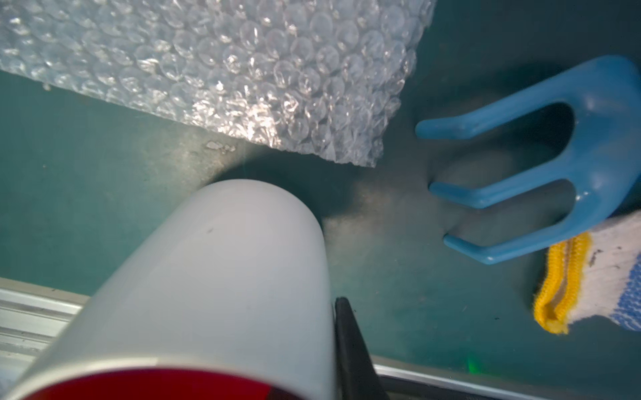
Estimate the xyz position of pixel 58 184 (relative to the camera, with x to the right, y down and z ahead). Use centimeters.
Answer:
(-14.0, -0.6, 12.1)

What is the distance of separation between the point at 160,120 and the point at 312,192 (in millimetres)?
80

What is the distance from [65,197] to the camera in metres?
0.124

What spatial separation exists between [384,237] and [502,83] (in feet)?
0.295

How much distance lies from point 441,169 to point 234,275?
0.110 meters

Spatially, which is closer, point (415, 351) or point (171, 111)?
point (171, 111)

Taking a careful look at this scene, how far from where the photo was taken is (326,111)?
104mm

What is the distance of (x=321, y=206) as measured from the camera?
12.7 centimetres

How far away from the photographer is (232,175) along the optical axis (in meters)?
0.119

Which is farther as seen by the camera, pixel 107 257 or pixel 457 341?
pixel 457 341

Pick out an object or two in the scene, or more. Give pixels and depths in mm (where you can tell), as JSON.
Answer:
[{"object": "mug", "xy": [214, 277], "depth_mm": 61}, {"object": "glove", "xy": [607, 263]}]

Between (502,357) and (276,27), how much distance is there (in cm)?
26.2

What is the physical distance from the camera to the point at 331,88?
3.92 inches

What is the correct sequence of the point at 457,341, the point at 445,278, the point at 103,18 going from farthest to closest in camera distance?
the point at 457,341 > the point at 445,278 > the point at 103,18

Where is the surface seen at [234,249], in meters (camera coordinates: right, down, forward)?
(-0.026, 0.016, 0.071)

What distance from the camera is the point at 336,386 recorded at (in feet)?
0.202

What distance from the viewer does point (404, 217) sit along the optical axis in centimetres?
13.0

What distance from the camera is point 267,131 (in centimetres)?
10.8
